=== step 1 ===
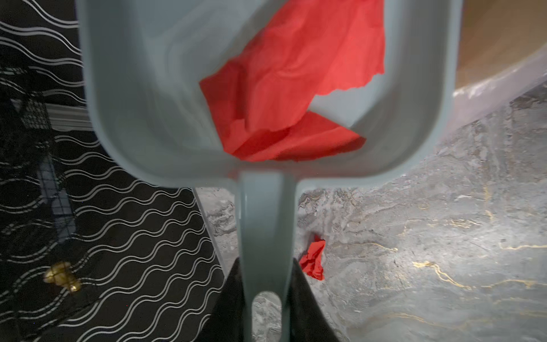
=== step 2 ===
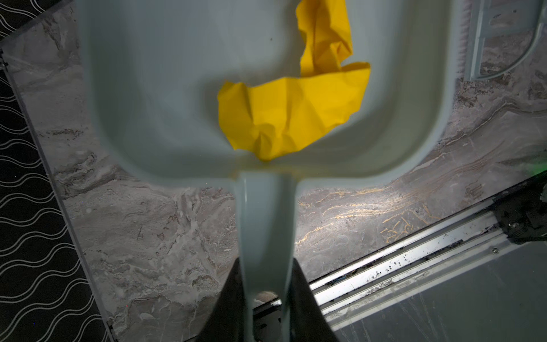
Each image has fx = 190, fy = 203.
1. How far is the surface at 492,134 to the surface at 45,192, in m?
0.925 meters
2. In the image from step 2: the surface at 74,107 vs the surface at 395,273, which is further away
The surface at 74,107, by depth.
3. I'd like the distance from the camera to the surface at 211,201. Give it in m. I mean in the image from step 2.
Close to 0.379 meters.
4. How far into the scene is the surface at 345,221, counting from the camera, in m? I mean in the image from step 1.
Maybe 0.369 meters.
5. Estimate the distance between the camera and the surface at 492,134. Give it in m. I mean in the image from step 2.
0.338 meters, roughly.
